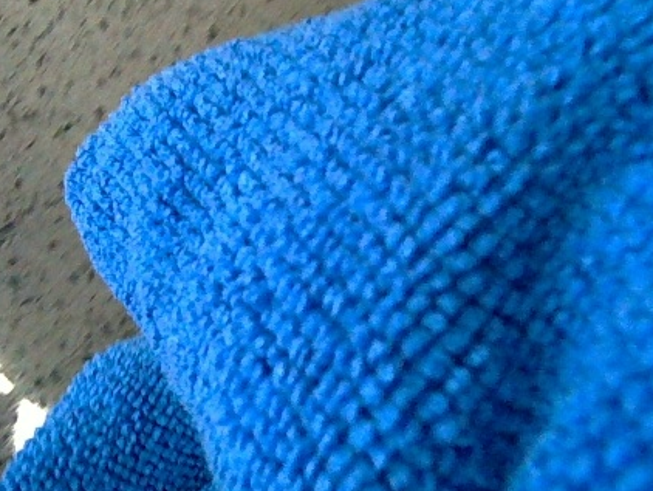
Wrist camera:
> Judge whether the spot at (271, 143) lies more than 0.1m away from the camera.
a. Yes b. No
b
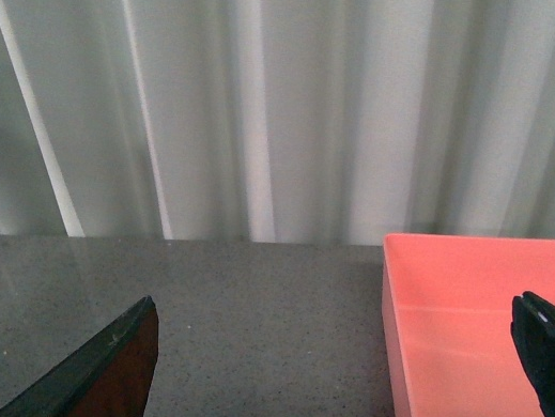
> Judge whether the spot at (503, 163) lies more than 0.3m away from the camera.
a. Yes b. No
a
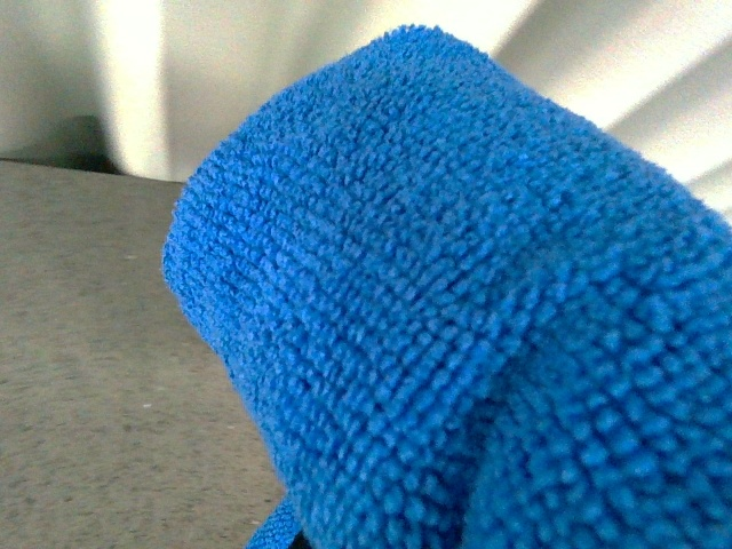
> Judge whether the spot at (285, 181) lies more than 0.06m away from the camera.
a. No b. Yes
b
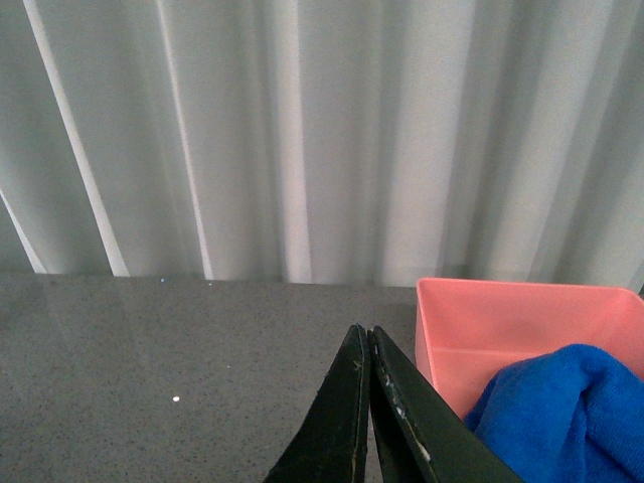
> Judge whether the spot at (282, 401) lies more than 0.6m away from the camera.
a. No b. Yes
a
